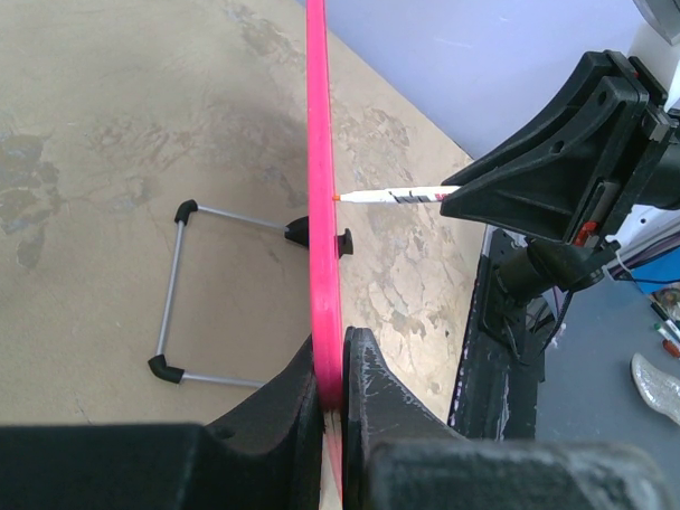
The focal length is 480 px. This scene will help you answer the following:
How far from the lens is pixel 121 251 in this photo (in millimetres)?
377

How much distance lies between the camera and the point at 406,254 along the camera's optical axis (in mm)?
570

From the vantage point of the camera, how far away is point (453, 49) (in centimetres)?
74.9

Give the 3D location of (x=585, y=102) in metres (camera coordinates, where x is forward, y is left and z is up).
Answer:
(0.269, -0.143, 0.089)

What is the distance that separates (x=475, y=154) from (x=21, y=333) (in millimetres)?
737

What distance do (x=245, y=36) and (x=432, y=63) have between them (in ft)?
1.038

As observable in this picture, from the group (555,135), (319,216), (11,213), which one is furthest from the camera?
(11,213)

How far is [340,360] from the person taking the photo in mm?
111

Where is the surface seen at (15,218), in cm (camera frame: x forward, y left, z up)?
(34.7, 22.5, 2.5)

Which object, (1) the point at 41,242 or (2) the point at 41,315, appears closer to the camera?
(2) the point at 41,315

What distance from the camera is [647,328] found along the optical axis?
0.843m

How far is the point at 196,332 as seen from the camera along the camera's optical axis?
1.234 ft

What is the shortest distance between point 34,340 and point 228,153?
0.821 ft

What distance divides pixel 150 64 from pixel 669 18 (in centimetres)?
45.1

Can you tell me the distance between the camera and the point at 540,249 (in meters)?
0.559

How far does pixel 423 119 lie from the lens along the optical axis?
0.771 metres

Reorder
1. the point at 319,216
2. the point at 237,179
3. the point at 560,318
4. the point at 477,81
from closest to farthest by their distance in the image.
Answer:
the point at 319,216 → the point at 237,179 → the point at 560,318 → the point at 477,81

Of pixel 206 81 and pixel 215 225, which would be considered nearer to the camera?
pixel 215 225

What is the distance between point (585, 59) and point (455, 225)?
0.405m

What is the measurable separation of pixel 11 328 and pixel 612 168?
372 millimetres

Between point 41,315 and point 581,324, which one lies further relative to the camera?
point 581,324

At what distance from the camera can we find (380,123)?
0.687 m

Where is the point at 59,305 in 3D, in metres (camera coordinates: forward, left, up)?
(0.333, 0.188, -0.034)
